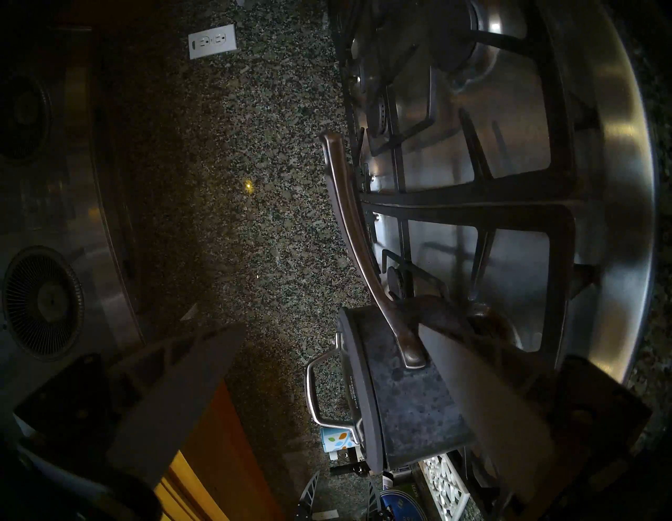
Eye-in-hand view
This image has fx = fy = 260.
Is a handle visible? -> yes
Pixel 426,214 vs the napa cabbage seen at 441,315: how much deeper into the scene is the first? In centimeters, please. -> napa cabbage not found
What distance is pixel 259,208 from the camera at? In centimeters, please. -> 59.6
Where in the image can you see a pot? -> 411,408
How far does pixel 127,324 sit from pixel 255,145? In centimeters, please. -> 52.8
